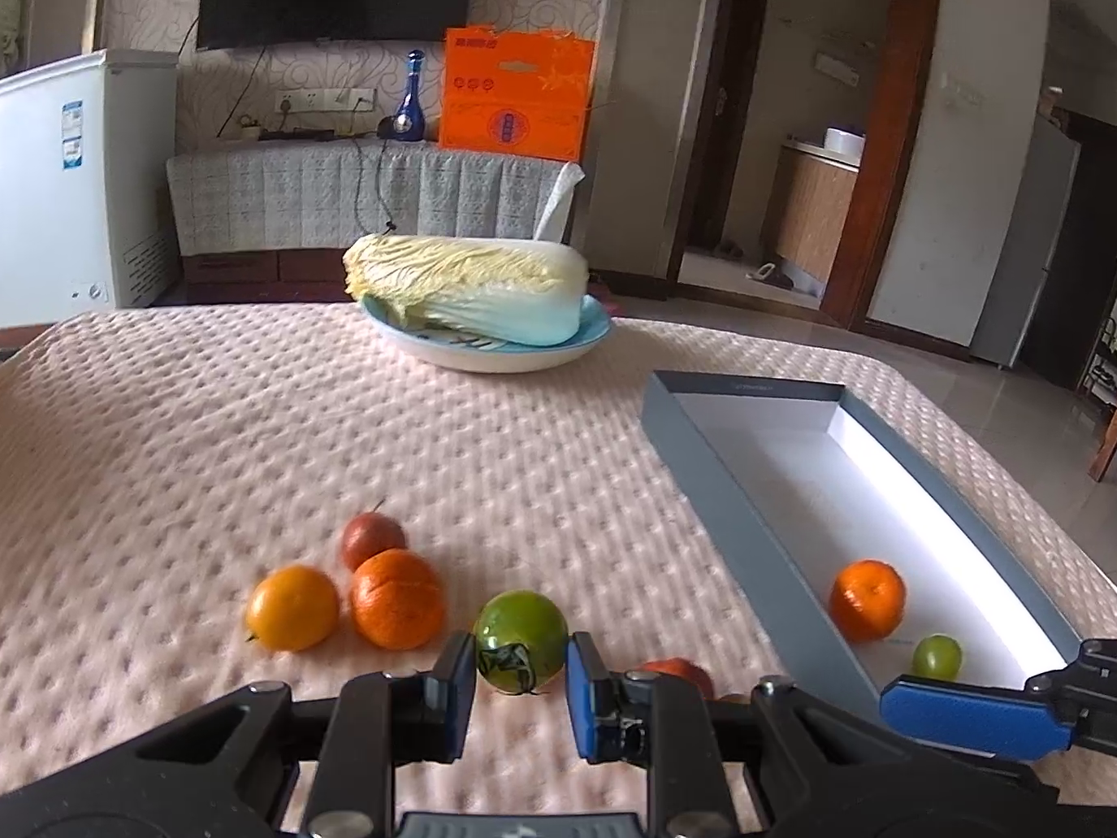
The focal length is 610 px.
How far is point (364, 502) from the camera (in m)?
0.308
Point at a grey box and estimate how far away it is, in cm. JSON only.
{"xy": [727, 482], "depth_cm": 29.5}
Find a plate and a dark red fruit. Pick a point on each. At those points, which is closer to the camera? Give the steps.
Plate: at (589, 340), depth: about 43.9 cm
Dark red fruit: at (371, 539), depth: about 25.0 cm
Compare the depths: 25.0 < 43.9
Answer: dark red fruit
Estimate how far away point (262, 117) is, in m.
1.637
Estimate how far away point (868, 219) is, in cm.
213.7
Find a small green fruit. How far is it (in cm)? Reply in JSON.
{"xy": [938, 657], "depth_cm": 22.7}
